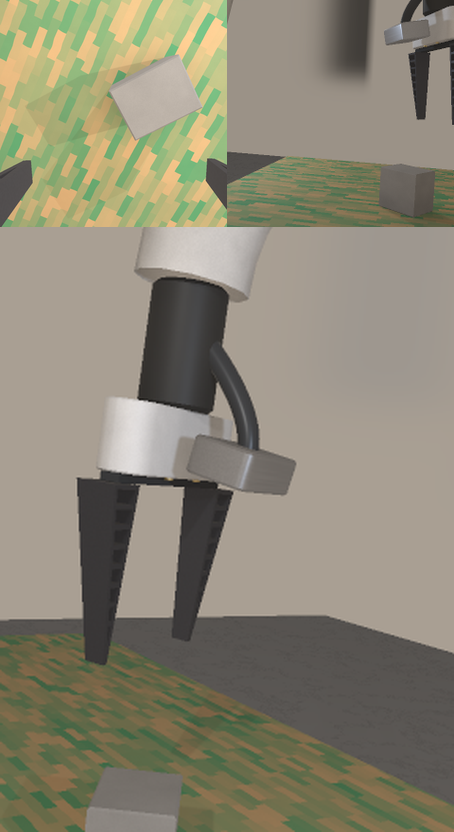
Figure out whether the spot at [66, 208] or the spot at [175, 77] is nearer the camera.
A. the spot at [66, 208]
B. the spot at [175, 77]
B
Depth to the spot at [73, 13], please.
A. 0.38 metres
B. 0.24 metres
B
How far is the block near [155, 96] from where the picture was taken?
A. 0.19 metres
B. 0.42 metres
A
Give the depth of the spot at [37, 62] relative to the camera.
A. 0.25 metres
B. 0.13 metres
A
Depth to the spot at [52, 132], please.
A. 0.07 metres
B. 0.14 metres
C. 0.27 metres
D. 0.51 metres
C
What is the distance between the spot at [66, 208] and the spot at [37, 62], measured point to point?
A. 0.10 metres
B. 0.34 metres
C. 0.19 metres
C
